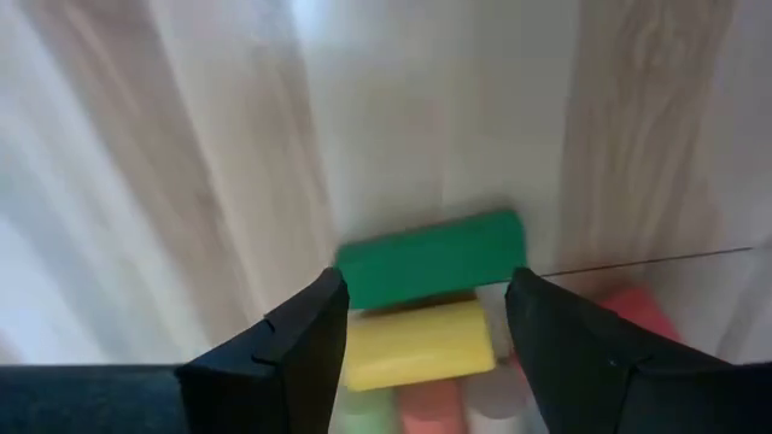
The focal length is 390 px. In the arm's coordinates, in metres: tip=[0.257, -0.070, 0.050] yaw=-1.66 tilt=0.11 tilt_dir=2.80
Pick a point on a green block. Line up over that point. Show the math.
Green block: at (460, 254)
Going straight down, the gripper lands at: (419, 213)
Gap right in the image ≈ 0.016 m
Gap up in the image ≈ -0.012 m
Image right, in the arm's axes = (cos(yaw), sin(yaw)) = (cos(-1.66), sin(-1.66)) = (-0.089, -0.996)
Image up, in the arm's axes = (-sin(yaw), cos(yaw)) = (0.996, -0.089)
Move = gap right × image right + gap up × image up = 0.016 × (-0.089, -0.996) + (-0.012) × (0.996, -0.089) = (-0.013, -0.015) m
New position = tip + move = (0.257, -0.070) + (-0.013, -0.015) = (0.244, -0.085) m
Distance to move = √((-0.013)² + (-0.015)²) = 0.01985 m
Lined up to begin with (within 0.02 m)? 0.01985 < 0.02, so yes
